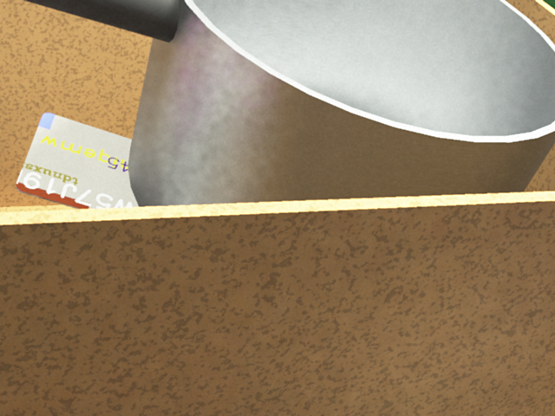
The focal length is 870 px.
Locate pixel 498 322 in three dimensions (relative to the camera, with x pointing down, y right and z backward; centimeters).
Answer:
(3.9, 7.5, -29.6)

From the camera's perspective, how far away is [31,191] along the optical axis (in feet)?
1.20

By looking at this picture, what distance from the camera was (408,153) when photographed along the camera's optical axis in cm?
28.7

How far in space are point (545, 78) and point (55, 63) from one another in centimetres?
27.7

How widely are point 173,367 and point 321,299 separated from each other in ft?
0.15

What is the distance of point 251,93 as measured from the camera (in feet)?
0.95

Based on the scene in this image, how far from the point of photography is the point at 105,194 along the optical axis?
0.38 meters

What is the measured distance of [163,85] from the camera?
328 millimetres

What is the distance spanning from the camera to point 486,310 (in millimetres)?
289

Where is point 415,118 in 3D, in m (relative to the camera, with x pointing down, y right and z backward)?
(-0.046, 0.071, -0.447)

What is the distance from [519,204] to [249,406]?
0.10m

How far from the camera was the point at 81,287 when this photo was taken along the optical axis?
21.8 cm

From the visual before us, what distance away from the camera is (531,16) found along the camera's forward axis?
43.2 cm

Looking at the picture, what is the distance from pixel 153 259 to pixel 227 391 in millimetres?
63

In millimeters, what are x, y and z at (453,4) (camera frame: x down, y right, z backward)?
(-97, 84, -415)

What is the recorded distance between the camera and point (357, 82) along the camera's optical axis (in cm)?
45.5
